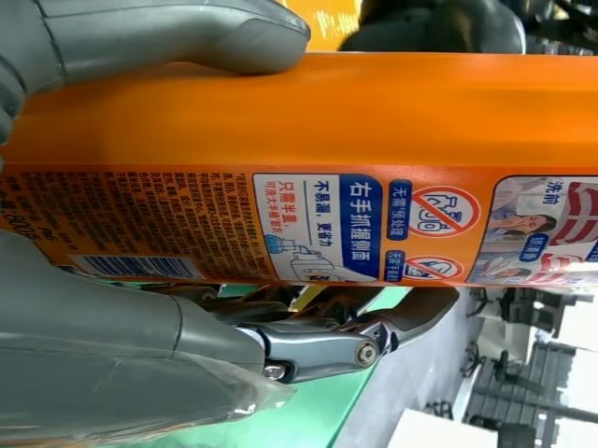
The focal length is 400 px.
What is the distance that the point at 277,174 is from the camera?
94 millimetres

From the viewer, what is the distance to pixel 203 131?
9.7 cm

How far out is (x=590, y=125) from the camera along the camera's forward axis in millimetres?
84

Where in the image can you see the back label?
(328,229)

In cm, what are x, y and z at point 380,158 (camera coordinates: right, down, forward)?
(1.8, -1.4, 8.7)

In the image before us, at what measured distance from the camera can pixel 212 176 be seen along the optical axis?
0.319 feet

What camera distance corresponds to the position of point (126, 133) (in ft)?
0.324

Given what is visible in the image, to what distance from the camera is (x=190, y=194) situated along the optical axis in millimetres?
100

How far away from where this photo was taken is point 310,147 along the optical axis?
0.301ft

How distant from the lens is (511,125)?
86mm

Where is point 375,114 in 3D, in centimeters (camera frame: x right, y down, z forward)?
(1.7, -2.5, 9.0)
